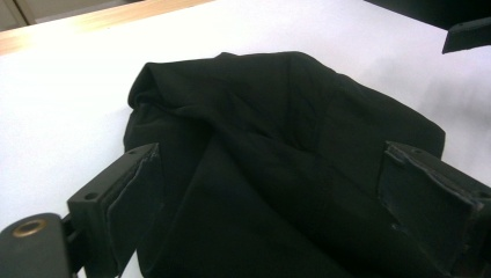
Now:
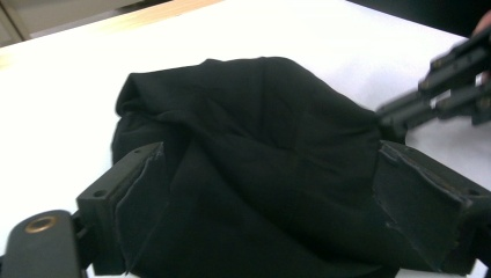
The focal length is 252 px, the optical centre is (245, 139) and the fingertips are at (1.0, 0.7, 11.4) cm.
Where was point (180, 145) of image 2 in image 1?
[199, 141]
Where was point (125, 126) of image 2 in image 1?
[139, 119]
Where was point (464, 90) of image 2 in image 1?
out of view
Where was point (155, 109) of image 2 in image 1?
[173, 102]
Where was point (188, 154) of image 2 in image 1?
[208, 152]
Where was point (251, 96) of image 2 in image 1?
[276, 93]
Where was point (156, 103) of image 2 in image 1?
[175, 96]
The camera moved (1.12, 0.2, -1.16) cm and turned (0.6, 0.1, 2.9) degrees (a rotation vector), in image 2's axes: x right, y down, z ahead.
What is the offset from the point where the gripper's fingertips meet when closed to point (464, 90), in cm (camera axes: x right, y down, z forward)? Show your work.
In image 1: out of view, so can't triangulate
Depth by eye ≈ 18.9 cm
Right of the camera ≈ 16.6 cm
Down from the camera ≈ -3.7 cm
From the fingertips = (right, down, depth) - fingertips = (16.6, -3.7, 18.9) - (1.0, 0.7, 11.4) = (15.6, -4.4, 7.5) cm
Between the fingers? no
